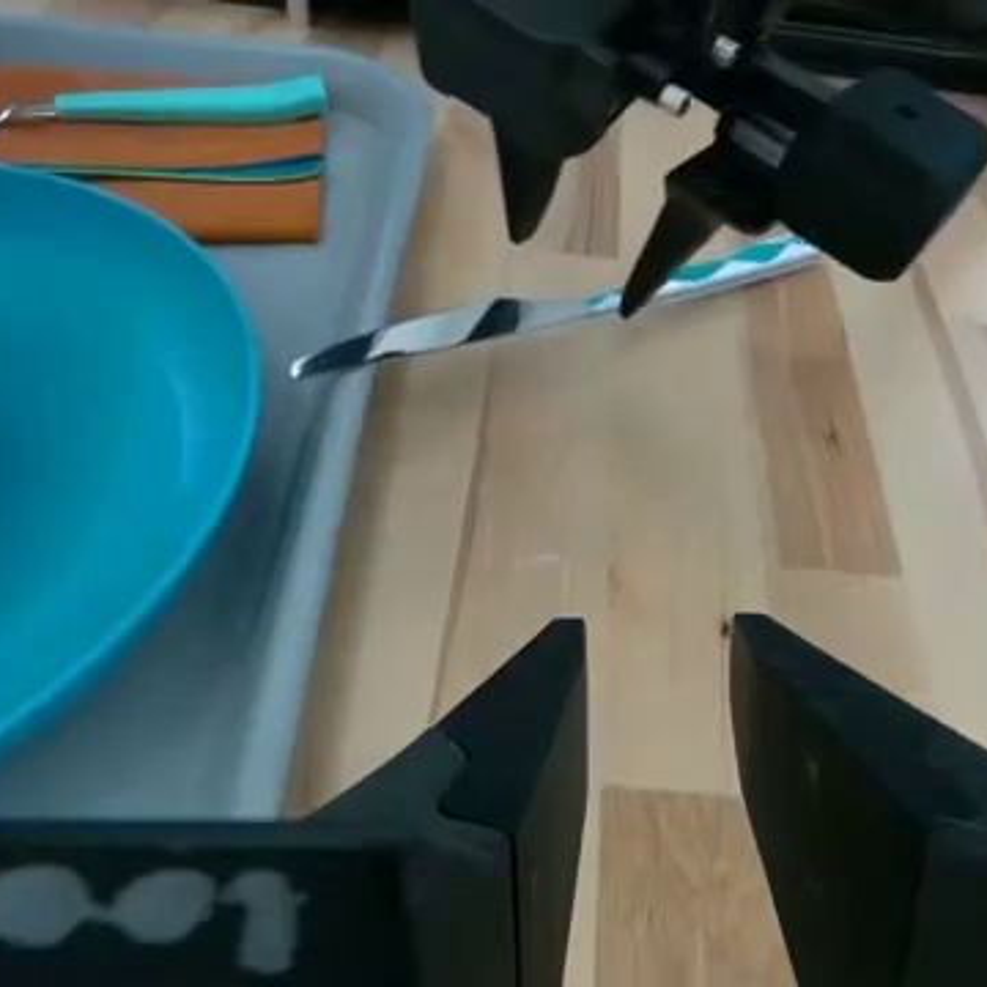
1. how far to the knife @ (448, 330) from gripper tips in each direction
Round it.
6 centimeters left, 1 centimeter up and 21 centimeters forward
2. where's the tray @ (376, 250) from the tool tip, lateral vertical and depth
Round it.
9 centimeters left, 3 centimeters up and 24 centimeters forward
